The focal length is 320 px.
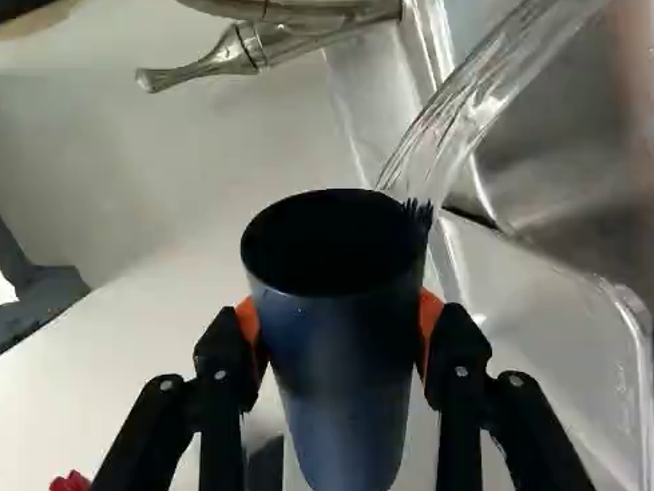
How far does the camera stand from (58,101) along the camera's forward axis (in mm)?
409

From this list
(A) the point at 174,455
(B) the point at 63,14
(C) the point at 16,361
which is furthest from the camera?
(C) the point at 16,361

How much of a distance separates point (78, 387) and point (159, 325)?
174 millimetres

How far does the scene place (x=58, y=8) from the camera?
37.8cm

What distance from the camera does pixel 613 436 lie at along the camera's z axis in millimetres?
249

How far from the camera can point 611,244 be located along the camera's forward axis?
10.51 inches

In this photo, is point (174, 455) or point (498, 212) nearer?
point (174, 455)

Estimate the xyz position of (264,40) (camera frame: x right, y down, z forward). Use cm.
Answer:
(-6.0, -19.5, 30.0)

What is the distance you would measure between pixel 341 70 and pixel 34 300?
0.47 m

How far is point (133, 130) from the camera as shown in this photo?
16.77 inches

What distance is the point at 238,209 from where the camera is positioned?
1.542 feet

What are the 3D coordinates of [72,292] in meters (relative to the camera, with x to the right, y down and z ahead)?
(-0.355, 0.065, 0.462)

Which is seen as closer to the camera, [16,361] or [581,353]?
[581,353]

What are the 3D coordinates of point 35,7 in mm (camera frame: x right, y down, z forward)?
(-347, -283, 371)

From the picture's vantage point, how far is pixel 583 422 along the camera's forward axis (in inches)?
11.08

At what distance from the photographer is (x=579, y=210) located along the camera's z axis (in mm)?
292

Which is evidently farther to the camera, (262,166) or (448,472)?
(262,166)

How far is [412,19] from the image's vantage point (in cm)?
30.0

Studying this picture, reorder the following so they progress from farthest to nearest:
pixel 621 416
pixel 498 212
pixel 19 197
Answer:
pixel 19 197
pixel 498 212
pixel 621 416

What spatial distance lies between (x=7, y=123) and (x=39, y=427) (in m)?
0.48

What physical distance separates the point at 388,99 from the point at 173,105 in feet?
0.93

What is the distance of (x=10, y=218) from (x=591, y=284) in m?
0.65
